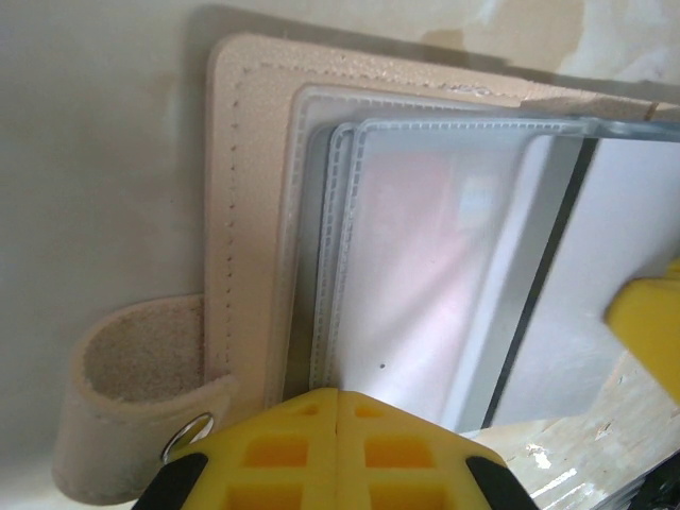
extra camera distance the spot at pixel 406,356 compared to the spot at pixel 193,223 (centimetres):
2.9
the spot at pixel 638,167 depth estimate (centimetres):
9.4
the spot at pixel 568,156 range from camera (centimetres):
8.6
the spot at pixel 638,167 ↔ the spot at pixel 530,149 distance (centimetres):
3.3
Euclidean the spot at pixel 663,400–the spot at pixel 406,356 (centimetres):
23.4
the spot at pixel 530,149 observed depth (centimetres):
8.2
